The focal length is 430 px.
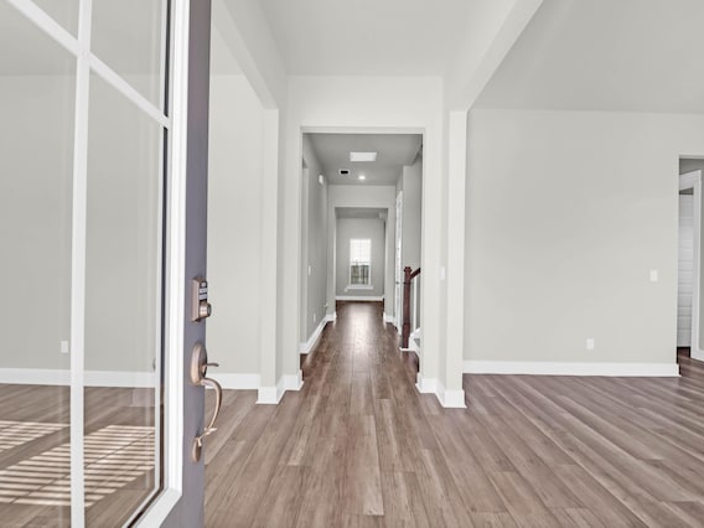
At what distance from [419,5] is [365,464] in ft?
9.49

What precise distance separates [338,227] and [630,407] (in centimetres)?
1063

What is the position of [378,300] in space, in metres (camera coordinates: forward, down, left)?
(12.85, 1.10, -0.80)

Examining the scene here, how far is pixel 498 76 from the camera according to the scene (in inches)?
149

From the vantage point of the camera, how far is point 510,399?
3646mm

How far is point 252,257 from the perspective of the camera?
3.87 m

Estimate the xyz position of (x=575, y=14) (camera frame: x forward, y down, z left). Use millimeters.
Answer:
(2856, -1675, -1500)

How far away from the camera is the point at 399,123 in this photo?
3.90 m

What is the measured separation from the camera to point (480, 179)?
457cm

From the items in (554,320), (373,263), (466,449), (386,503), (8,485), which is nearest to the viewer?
(8,485)

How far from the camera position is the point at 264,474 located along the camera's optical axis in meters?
2.30

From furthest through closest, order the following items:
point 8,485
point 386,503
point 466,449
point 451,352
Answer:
point 451,352
point 466,449
point 386,503
point 8,485

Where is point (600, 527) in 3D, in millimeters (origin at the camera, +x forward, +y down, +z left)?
(1862, 1152, -1087)

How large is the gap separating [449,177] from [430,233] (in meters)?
0.57

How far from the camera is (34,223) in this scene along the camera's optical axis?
596 millimetres

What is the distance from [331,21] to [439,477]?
301 cm

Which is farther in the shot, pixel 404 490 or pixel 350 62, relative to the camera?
pixel 350 62

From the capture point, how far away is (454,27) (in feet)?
10.1

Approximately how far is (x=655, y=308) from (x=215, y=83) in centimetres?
500

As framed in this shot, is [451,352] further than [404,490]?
Yes

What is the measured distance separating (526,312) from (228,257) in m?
3.11

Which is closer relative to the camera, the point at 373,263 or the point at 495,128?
the point at 495,128

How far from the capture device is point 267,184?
356 cm
